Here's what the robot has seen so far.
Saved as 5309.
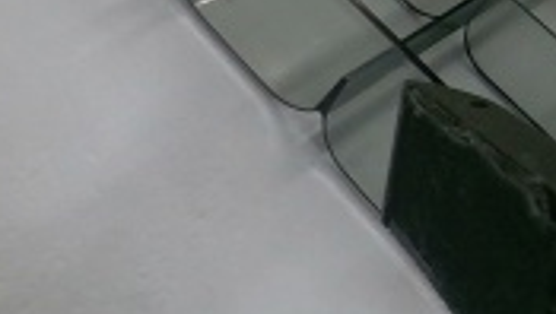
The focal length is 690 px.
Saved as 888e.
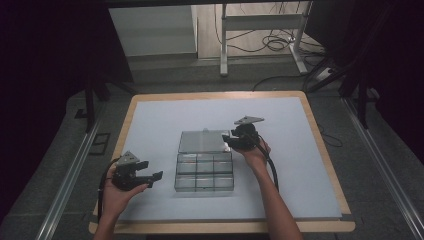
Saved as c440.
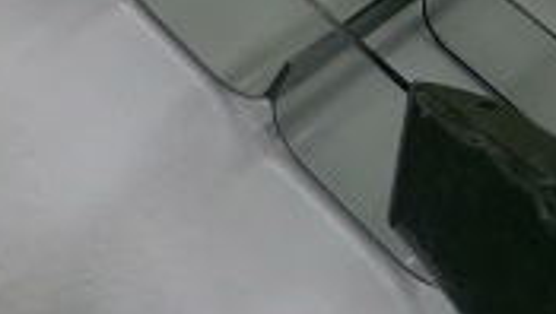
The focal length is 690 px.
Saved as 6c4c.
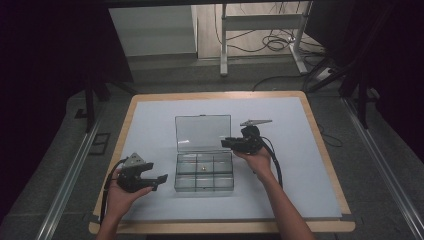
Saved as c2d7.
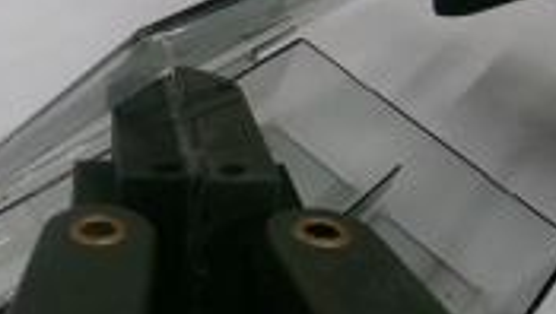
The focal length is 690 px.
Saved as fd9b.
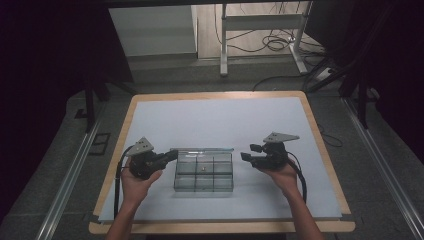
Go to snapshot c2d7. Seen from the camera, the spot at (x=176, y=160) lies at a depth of 9 centimeters.
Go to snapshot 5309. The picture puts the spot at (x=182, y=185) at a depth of 17 centimeters.
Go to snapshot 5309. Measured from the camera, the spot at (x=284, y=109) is 19 centimeters away.
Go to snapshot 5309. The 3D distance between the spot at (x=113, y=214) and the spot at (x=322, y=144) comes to 6 centimeters.
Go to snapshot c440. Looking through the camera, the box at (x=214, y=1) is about 16 centimeters away.
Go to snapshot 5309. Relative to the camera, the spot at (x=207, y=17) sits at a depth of 19 centimeters.
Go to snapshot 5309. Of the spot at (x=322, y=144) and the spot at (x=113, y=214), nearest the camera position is the spot at (x=113, y=214).
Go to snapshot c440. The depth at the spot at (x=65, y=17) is 17 centimeters.
